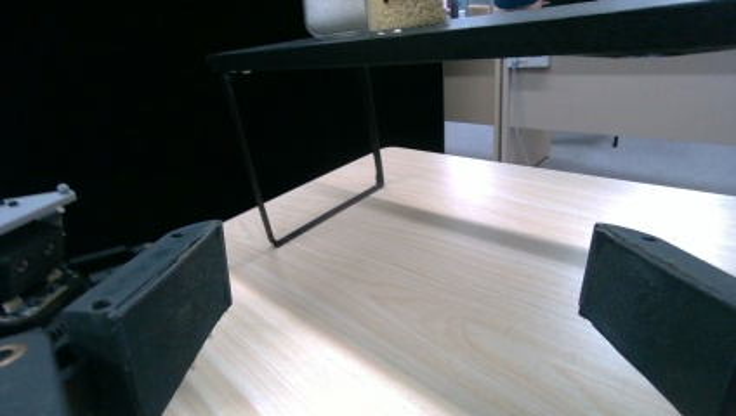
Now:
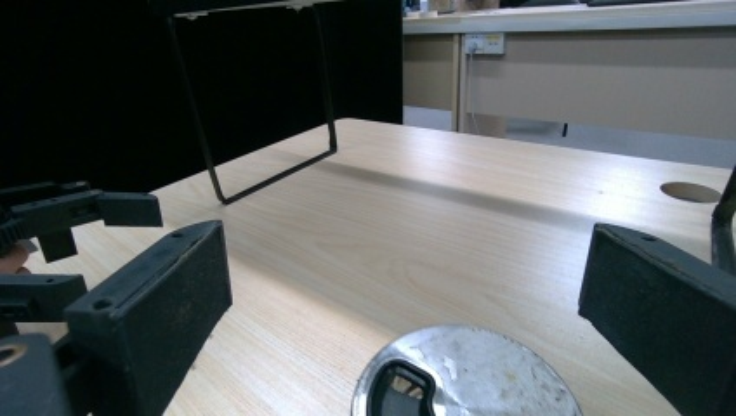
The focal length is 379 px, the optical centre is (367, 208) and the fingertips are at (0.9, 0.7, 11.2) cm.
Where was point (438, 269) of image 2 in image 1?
[498, 331]
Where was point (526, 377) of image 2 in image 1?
out of view
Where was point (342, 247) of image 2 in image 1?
[395, 299]
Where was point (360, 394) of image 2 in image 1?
out of view
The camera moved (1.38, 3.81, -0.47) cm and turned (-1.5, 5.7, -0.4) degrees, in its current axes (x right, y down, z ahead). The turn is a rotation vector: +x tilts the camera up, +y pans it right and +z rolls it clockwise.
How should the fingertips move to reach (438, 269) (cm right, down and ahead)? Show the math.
Match in image 1: (498, 331)
Lens distortion: small
Corrected for the turn = (498, 331) rotated by (1.5, -5.7, 0.4) degrees = (455, 318)
Parallax in y = 318 − 269 = 49 px
Pixels from centre = 318 − 208 = 110 px
Depth = (focal length × move down − pixels from centre × move ahead) / parallax = (379 × 3.81 − 110 × (-0.47)) / 49 = (1443.99 − (-51.7)) / 49 = 1495.69 / 49 = 30.5 cm
Right of the camera = (x − centre x) × depth / focal length = (438 − 367) × 30.5 / 379 = 5.7 cm
Down from the camera = (y − centre y) × depth / focal length = (269 − 208) × 30.5 / 379 = 4.9 cm
Offset = (right, down, depth) − fingertips = (5.7, 4.9, 30.5) − (0.9, 0.7, 11.2) = (4.8, 4.2, 19.3) cm
Between the fingers? no
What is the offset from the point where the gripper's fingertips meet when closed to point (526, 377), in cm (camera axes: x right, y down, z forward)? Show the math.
Match in image 1: out of view, so can't triangulate
Depth ≈ 9.5 cm
Right of the camera = (x − centre x) × depth / focal length = (526 − 367) × 9.5 / 379 = 4.0 cm
Down from the camera = (y − centre y) × depth / focal length = (377 − 208) × 9.5 / 379 = 4.2 cm
Offset = (right, down, depth) − fingertips = (4.0, 4.2, 9.5) − (0.9, 0.7, 11.2) = (3.1, 3.5, -1.7) cm
Between the fingers? no
